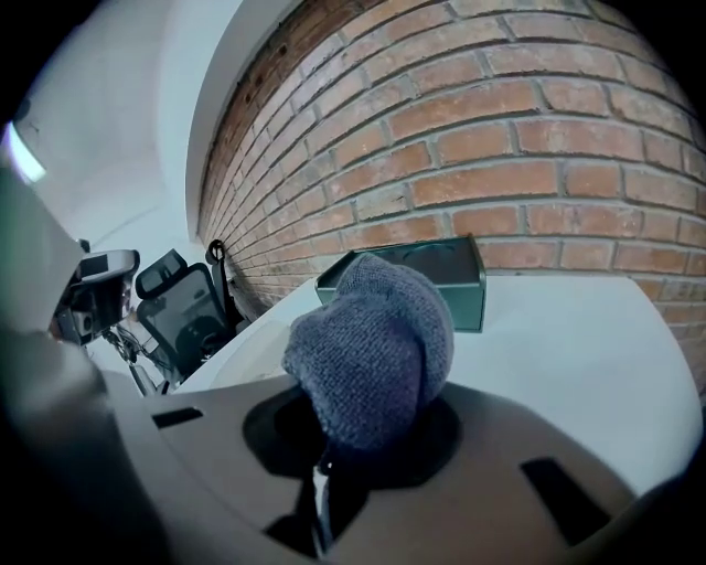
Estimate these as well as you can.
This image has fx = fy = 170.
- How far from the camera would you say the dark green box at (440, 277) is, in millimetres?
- That's 184 millimetres.
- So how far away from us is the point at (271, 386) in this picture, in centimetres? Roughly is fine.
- About 7 centimetres.
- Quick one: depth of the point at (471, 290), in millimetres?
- About 152 millimetres.
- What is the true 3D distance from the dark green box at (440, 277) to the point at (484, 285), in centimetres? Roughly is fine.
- Around 5 centimetres.
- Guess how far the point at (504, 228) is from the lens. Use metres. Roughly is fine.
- Close to 0.20 metres.
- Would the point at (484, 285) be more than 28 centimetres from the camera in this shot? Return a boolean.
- false
